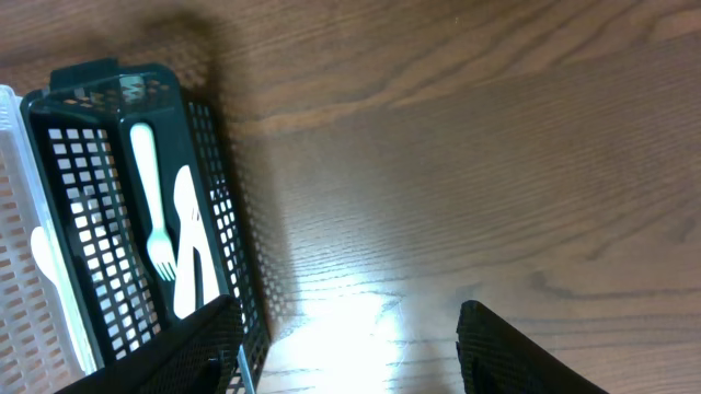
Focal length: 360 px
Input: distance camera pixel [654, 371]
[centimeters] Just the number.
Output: 34
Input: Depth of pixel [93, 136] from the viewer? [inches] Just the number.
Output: 12
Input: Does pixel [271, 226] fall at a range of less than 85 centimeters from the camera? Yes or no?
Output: yes
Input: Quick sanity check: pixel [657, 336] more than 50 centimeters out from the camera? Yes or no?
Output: no
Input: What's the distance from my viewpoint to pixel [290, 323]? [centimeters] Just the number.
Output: 36
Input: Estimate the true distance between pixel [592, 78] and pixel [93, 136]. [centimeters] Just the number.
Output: 44
